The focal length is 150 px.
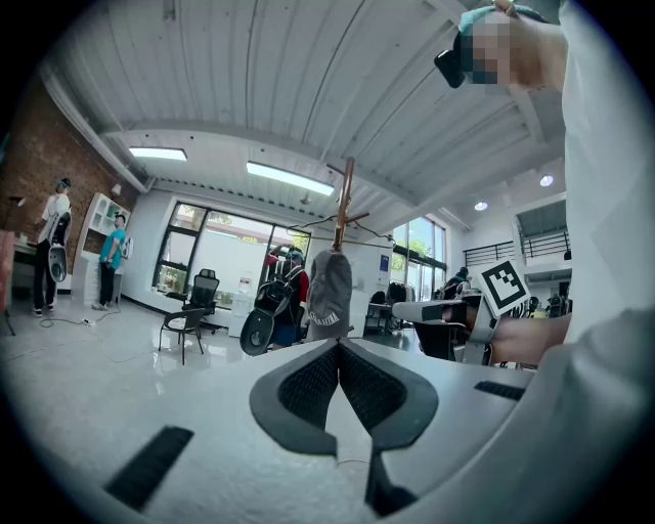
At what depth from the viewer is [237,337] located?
2.498 meters

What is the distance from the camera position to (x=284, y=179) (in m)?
1.886

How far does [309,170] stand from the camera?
220.1 centimetres

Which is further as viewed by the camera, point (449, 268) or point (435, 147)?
point (449, 268)

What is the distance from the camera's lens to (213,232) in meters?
3.062

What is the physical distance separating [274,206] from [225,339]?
9.642ft

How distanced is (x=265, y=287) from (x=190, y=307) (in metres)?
2.103

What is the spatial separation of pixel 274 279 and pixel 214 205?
3048 mm

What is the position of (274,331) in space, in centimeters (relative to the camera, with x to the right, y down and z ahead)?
(-59.3, 73.5, 149.9)

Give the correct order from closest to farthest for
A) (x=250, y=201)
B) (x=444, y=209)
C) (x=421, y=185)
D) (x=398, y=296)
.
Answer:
(x=421, y=185), (x=250, y=201), (x=398, y=296), (x=444, y=209)

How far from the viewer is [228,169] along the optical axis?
2.266m

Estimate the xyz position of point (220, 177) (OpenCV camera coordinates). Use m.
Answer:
(-2.228, -1.702, 2.502)

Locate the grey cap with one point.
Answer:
(330, 293)

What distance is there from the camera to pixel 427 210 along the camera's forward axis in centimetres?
232.8

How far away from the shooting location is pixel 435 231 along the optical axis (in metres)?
5.936

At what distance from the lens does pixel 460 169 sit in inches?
60.64

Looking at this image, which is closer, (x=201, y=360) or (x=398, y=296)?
(x=201, y=360)

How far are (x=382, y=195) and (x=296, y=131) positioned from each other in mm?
1736
